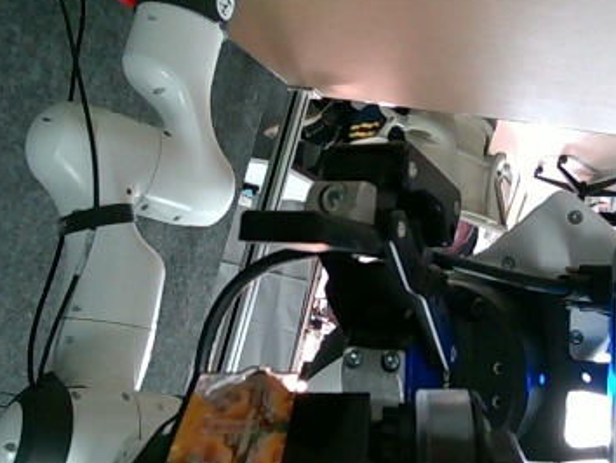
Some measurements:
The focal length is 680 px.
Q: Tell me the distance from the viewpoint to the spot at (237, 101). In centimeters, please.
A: About 144.1 cm.
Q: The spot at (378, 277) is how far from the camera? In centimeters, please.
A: Roughly 27.6 cm from the viewpoint.
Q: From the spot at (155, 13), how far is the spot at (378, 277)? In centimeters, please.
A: I'd say 63.8 cm.
